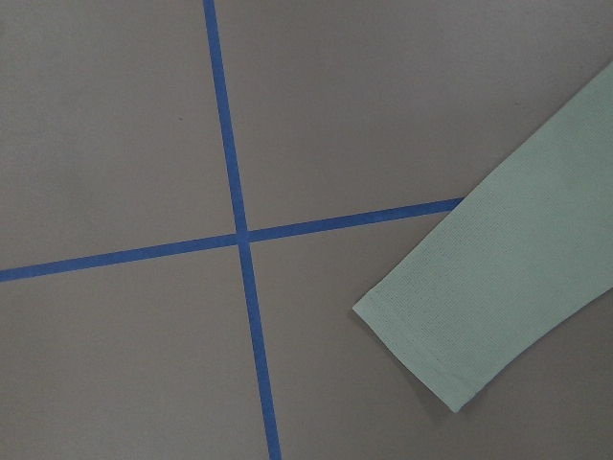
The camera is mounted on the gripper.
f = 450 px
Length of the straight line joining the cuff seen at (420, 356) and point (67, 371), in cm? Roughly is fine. 30 cm
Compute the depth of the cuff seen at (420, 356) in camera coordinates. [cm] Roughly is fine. 37 cm
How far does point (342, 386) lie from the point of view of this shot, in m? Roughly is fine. 0.37 m
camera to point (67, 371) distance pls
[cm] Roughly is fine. 38 cm
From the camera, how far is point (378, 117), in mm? 391 mm
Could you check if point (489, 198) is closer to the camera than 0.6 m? yes
